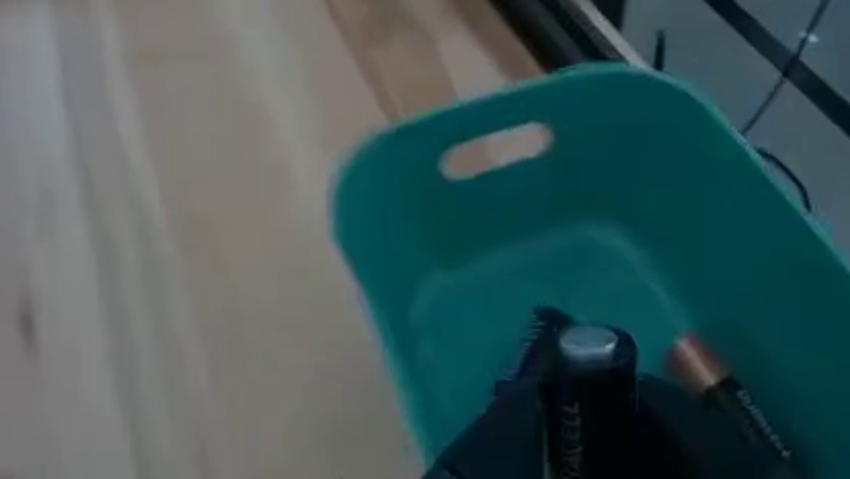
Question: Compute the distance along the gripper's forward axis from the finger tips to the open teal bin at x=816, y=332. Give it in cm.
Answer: Projected onto the approach axis, the distance from the fingertips to the open teal bin at x=816, y=332 comes to 4.7 centimeters.

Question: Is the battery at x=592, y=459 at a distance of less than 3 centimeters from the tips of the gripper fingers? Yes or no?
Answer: Yes.

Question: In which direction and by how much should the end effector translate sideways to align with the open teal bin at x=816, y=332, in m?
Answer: The side-to-side move that centers the gripper on the open teal bin at x=816, y=332 is 0.060 meters to the right.

